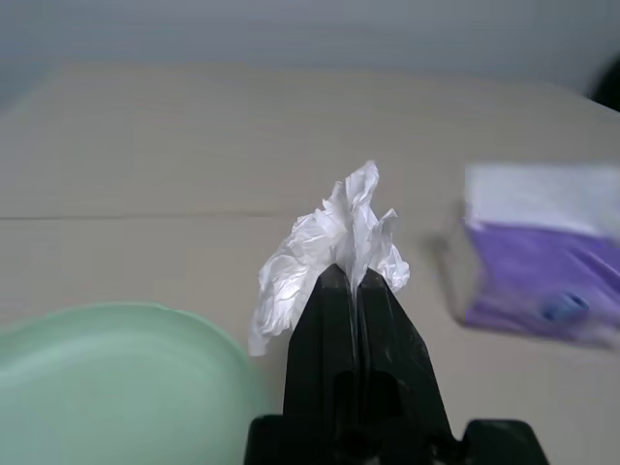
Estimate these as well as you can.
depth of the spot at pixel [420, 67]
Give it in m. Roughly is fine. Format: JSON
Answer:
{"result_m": 0.94}
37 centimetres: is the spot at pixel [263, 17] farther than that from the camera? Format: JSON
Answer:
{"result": true}
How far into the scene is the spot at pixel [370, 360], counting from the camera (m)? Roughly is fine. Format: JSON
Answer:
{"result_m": 0.08}
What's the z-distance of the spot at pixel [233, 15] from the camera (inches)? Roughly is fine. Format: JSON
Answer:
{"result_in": 32}
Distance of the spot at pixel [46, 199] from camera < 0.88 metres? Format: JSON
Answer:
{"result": true}
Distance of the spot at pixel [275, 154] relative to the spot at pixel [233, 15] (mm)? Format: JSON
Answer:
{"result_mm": 522}
